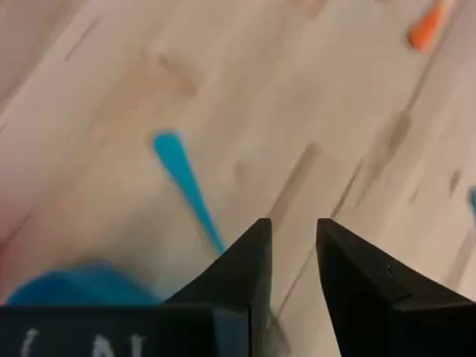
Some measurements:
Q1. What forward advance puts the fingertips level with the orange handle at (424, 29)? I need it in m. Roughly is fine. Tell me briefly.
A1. Roughly 0.21 metres ahead of the tips.

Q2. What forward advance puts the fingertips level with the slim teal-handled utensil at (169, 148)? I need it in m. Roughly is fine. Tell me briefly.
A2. Roughly 0.13 metres ahead of the tips.

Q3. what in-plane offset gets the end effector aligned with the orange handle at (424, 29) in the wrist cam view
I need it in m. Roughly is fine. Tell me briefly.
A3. Correction is 0.12 metres to the right and 0.07 metres up.

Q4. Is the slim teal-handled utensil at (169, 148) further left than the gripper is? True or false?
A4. True

